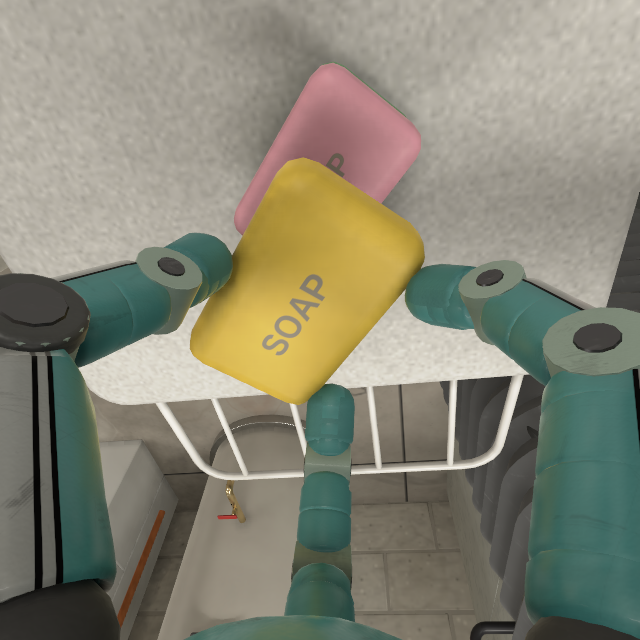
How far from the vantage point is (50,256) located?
9.78 inches

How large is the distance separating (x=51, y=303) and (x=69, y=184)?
19.1 cm

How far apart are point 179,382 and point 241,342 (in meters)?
0.194

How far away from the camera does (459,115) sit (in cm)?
19.3

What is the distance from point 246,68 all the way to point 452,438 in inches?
12.46

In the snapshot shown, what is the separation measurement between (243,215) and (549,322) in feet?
0.433

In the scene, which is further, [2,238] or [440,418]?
[440,418]

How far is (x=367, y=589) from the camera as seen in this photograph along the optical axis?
5.324 ft

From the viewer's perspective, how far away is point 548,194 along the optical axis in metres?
0.212

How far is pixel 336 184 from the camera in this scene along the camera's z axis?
0.365 feet

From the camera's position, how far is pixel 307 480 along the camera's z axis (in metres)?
0.138

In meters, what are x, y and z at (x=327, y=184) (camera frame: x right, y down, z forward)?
(0.002, -0.037, 0.109)

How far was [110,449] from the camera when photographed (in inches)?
67.29

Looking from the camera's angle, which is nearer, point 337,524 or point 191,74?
point 337,524

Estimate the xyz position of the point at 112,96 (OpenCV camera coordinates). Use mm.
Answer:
(-102, -110, 196)

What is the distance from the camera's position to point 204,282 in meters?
0.107

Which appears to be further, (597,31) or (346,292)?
(597,31)

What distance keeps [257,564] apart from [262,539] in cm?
7.2

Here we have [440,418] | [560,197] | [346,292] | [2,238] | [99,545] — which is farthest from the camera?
[440,418]

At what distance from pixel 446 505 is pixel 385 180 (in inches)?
79.01

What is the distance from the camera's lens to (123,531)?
5.087ft

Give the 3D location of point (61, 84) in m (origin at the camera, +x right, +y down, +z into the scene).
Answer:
(-0.126, -0.114, 0.194)

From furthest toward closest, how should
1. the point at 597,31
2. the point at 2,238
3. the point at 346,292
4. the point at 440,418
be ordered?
the point at 440,418
the point at 2,238
the point at 597,31
the point at 346,292
